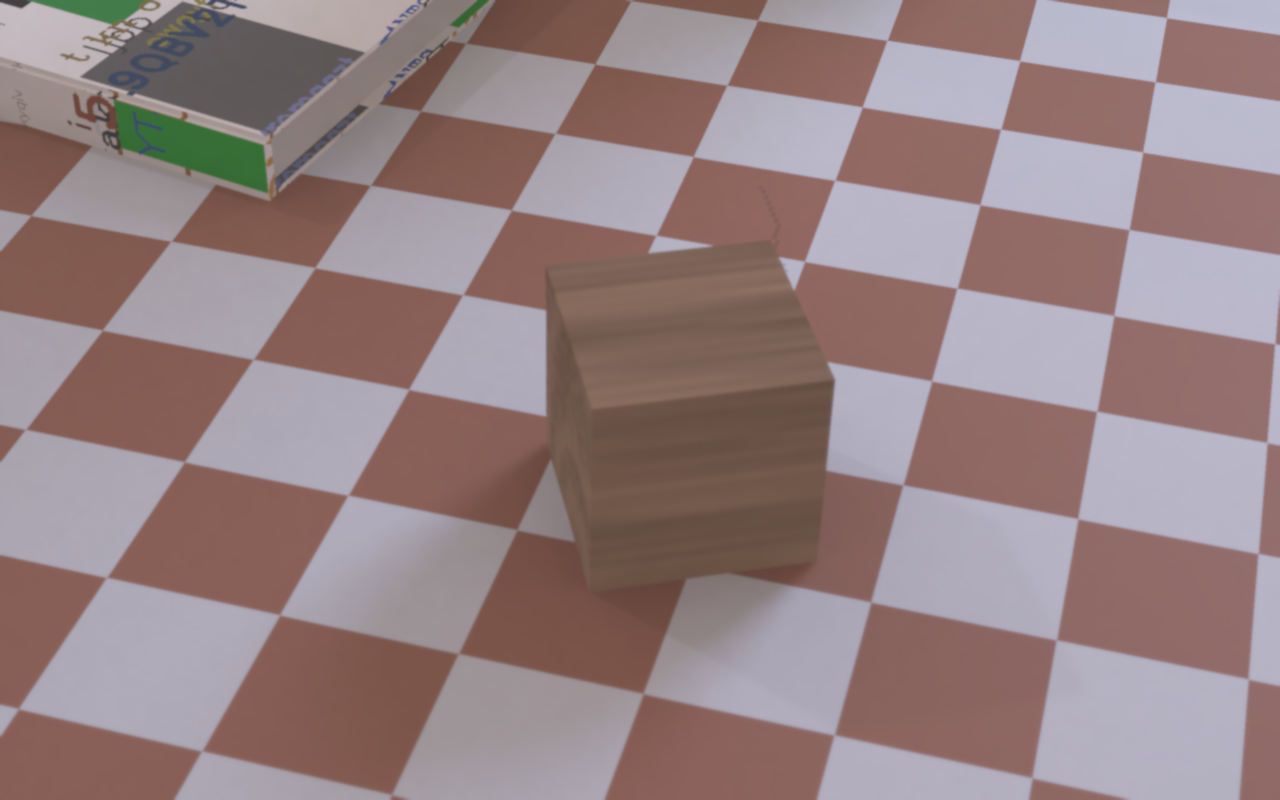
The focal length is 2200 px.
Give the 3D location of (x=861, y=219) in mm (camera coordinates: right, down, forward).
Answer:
(36, -29, 360)

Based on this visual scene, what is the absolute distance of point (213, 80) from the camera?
36.6cm

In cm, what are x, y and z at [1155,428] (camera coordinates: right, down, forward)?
(7.5, 0.4, 32.0)

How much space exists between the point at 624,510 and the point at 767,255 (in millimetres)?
41

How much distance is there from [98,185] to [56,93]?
1.9 cm

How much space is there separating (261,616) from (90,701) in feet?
0.081

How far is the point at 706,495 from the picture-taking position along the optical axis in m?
0.284

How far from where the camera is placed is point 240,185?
361mm

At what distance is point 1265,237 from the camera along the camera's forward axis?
1.177 feet

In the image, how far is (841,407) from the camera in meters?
0.322

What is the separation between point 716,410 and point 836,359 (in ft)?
0.194

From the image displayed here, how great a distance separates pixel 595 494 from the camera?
280mm

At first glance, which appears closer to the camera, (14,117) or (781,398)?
(781,398)

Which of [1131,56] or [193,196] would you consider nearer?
[193,196]

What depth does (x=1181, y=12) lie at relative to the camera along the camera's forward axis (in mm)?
417

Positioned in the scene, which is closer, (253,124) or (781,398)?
(781,398)

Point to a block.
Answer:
(685, 413)

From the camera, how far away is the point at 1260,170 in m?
0.374
